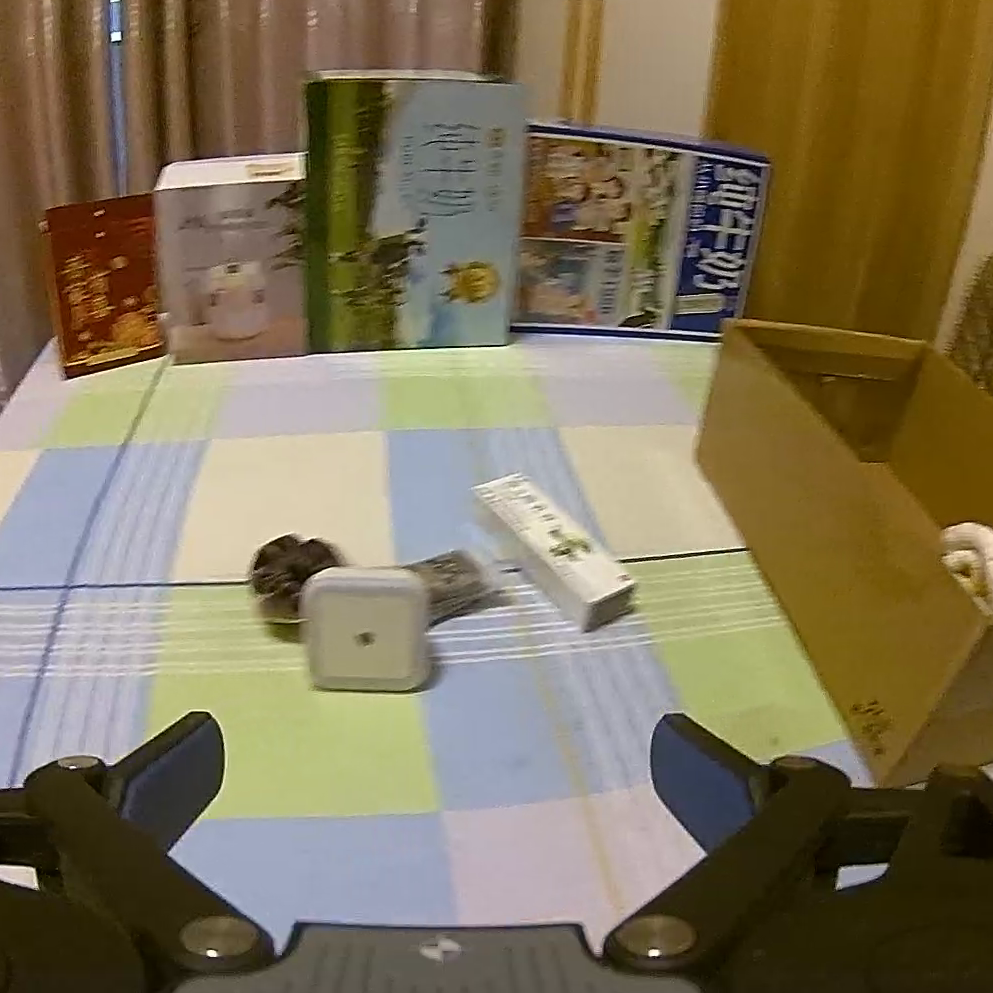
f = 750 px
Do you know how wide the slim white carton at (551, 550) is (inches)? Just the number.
1.9
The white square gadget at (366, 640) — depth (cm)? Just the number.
38.3
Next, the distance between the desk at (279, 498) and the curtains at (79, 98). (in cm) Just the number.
125.2
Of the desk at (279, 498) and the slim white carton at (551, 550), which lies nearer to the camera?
slim white carton
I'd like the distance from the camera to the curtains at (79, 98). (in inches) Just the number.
46.9
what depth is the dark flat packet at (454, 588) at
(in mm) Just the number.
440
